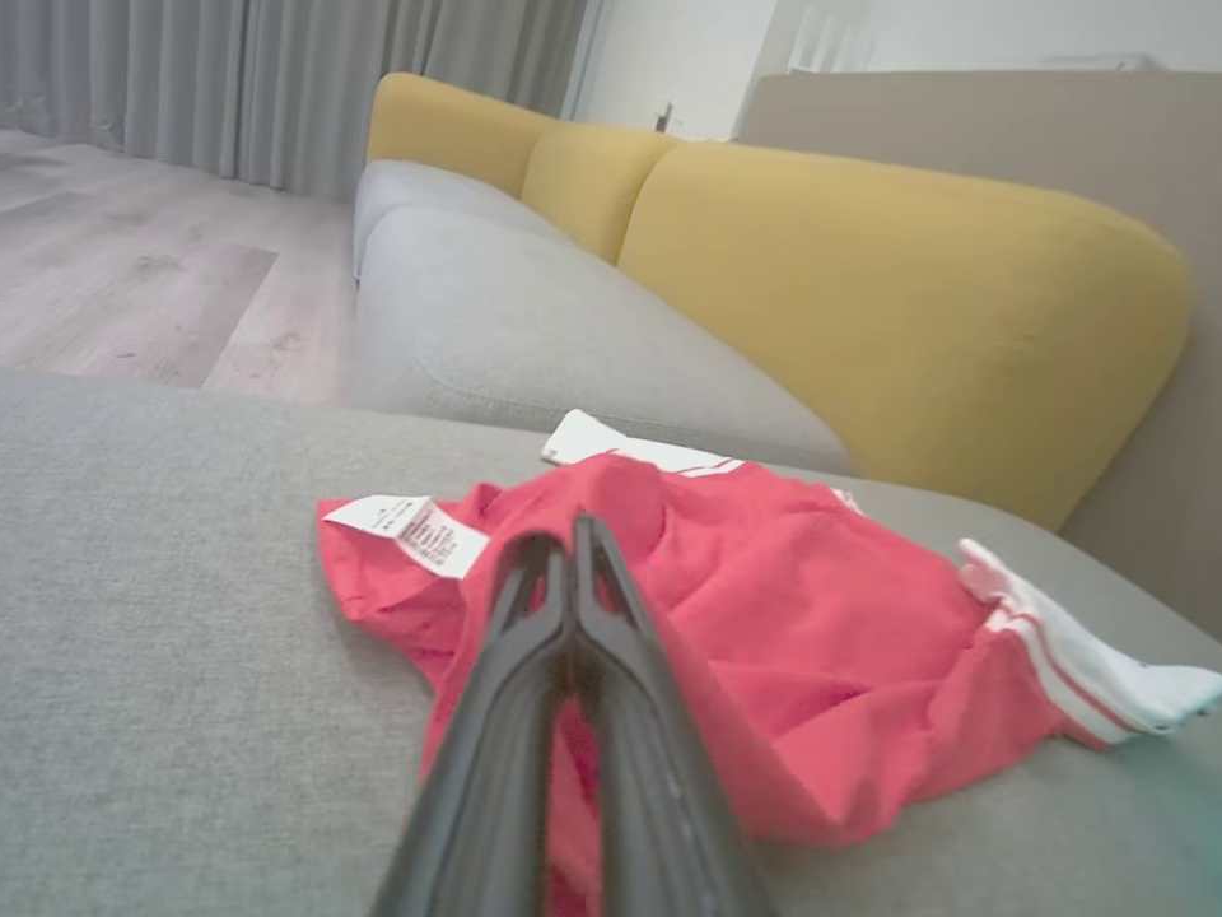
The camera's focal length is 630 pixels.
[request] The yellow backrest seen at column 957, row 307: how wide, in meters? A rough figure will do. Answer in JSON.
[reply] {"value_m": 0.40}
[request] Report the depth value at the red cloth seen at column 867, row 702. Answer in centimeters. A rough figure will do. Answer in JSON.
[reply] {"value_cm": 21}
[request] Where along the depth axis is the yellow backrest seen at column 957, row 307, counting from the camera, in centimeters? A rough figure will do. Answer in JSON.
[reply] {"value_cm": 71}
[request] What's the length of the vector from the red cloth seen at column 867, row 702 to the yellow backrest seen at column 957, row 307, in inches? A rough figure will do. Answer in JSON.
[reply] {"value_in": 26}
